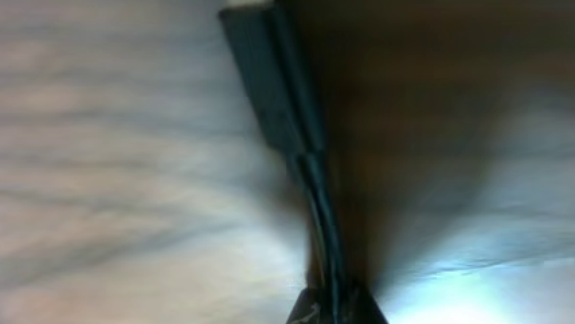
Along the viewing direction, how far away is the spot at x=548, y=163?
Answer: 6.5 centimeters
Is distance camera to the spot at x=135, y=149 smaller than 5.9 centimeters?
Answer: No
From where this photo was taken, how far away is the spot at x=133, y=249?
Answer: 10.3 centimeters
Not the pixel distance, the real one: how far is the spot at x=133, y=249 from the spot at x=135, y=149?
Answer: 2.9 centimeters
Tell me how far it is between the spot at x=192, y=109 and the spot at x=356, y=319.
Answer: 4.7 centimeters
